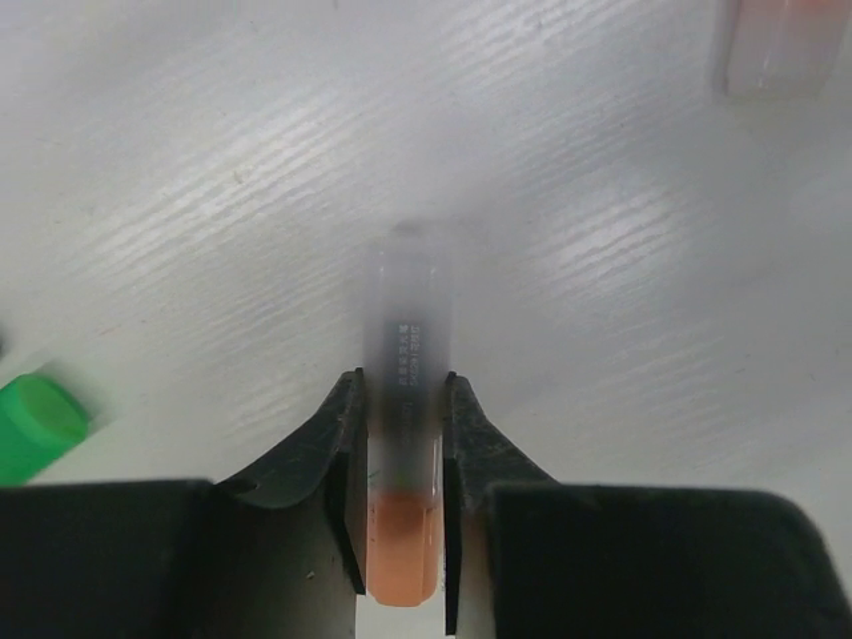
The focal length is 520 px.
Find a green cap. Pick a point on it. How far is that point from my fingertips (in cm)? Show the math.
Where the fingertips would meet: pixel (409, 383), depth: about 14.9 cm
Green cap: pixel (43, 420), depth: about 14.9 cm
Forward = object depth - fingertip depth = 14.9 - 14.9 = 0.0 cm
Right of the fingertips: about -10.6 cm
Down from the fingertips: about 1.1 cm
Straight-line distance = sqrt(forward^2 + right^2 + down^2) = sqrt(0.0^2 + (-10.6)^2 + 1.1^2) = 10.7 cm
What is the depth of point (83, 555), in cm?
3.2
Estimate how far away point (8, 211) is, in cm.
14.2
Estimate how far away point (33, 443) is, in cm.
15.0
